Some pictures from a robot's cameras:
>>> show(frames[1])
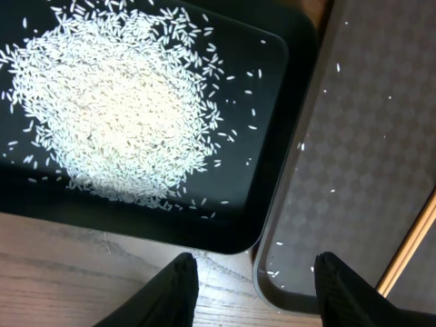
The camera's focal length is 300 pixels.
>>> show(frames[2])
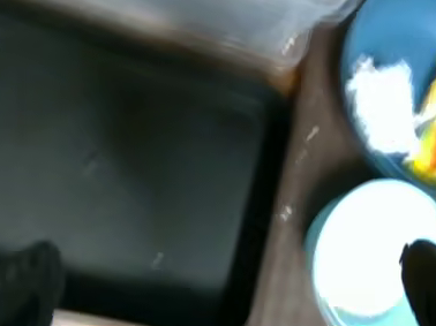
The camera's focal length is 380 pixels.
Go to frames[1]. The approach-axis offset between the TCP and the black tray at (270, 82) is 0.179 m.
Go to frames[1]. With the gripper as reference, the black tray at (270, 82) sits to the right.
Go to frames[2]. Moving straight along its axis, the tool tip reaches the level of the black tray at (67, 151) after 0.166 m.
